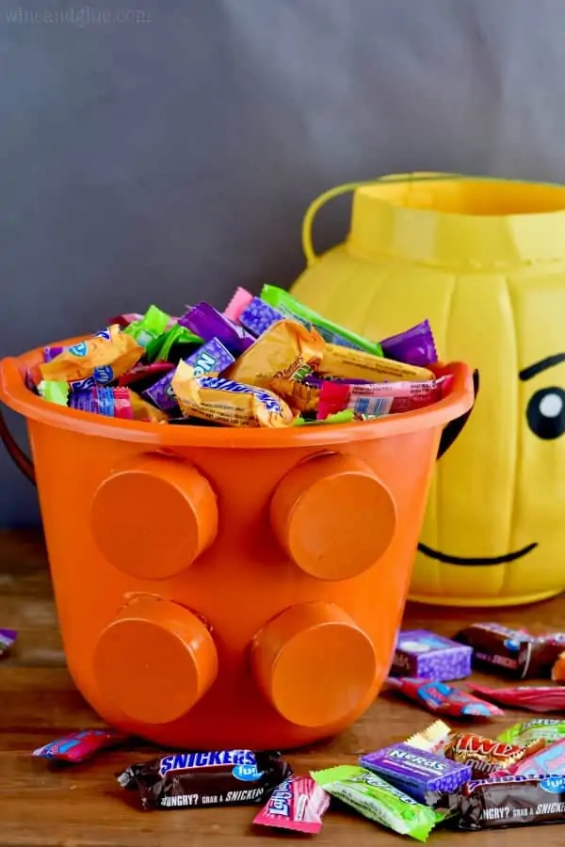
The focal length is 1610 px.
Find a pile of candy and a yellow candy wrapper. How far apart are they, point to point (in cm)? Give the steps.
Pile of candy: pixel (242, 368), depth ~ 85.4 cm
Yellow candy wrapper: pixel (228, 401), depth ~ 80.3 cm
Difference in the image plane ~ 1.9 cm
Depth difference = 85.4 - 80.3 = 5.1 cm
Total distance = sqrt(difference in the image plane**2 + depth difference**2) = sqrt(1.9**2 + 5.1**2) = 5.4 cm
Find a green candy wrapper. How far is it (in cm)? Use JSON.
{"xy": [316, 321], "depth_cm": 90.9}
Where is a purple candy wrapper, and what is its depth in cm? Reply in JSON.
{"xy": [416, 770], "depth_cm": 80.1}
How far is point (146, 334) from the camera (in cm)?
89.9
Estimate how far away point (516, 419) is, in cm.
98.2
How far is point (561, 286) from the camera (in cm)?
99.4
